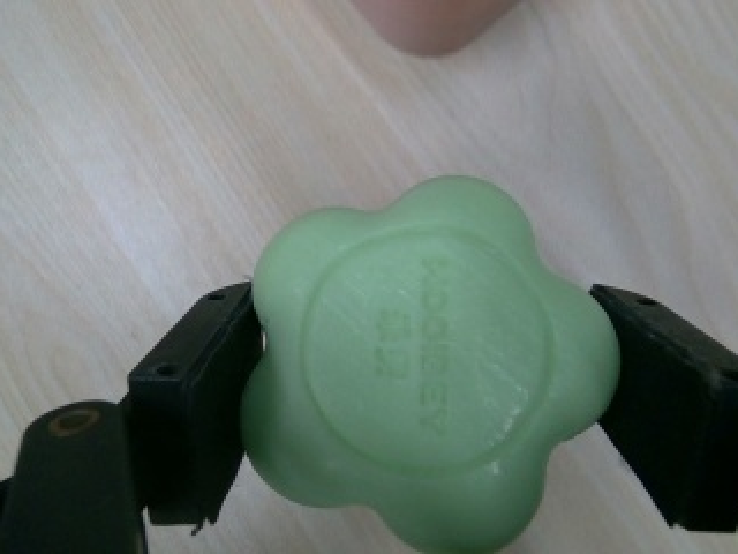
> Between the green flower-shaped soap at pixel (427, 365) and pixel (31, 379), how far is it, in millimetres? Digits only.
147
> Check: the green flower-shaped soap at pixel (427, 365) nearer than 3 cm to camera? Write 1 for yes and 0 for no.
0
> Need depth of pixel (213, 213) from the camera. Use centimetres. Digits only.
16.0
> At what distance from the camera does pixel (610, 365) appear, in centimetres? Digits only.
7.8
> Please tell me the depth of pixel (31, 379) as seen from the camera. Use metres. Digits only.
0.159
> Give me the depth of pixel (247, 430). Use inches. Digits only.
3.1
